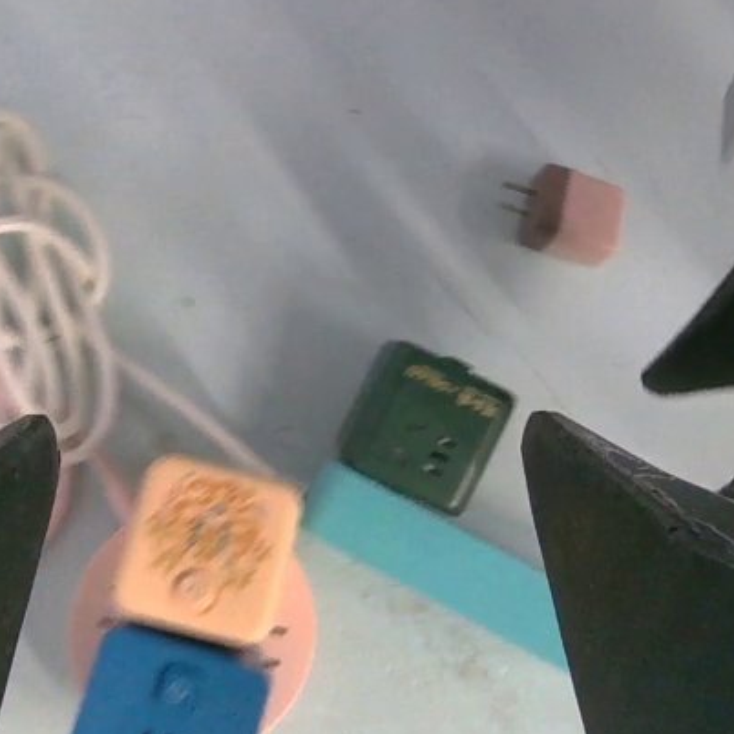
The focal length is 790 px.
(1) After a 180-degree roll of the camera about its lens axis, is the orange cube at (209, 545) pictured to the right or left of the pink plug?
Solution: right
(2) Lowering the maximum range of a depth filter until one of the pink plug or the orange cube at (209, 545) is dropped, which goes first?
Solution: the pink plug
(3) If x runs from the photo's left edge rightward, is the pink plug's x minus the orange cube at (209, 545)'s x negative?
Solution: no
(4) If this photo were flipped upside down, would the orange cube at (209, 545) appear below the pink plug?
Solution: no
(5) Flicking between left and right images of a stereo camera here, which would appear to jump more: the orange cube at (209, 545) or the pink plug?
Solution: the orange cube
